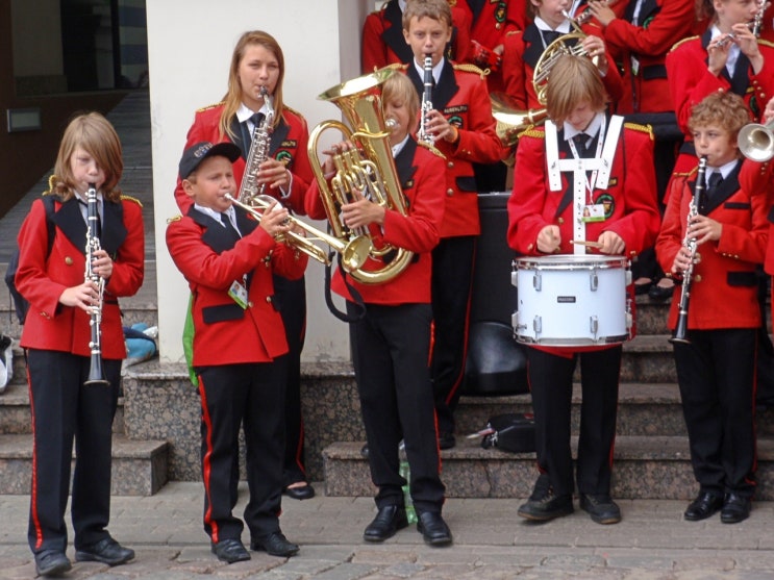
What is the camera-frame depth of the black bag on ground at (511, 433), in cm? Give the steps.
Edge pixels: (481, 440), (535, 440)
True size parallel to the image plane: about 23.4 cm
Size in the image = 535 - 481 = 54 px
Focal length: about 3080 px
Depth = focal length * true size / size in the image = 3080 * 23.4 / 54 = 1334.7 cm
